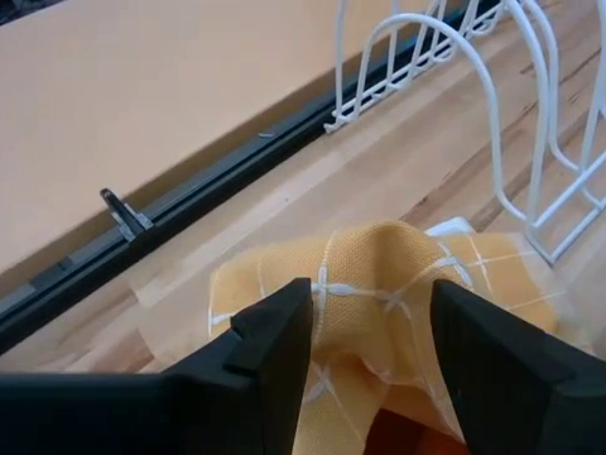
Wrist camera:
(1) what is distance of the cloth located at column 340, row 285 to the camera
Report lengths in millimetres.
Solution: 124mm
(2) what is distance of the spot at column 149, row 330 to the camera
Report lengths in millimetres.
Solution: 321mm
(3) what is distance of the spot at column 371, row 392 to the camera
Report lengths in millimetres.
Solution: 137mm
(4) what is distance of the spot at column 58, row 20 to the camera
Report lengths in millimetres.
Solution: 823mm
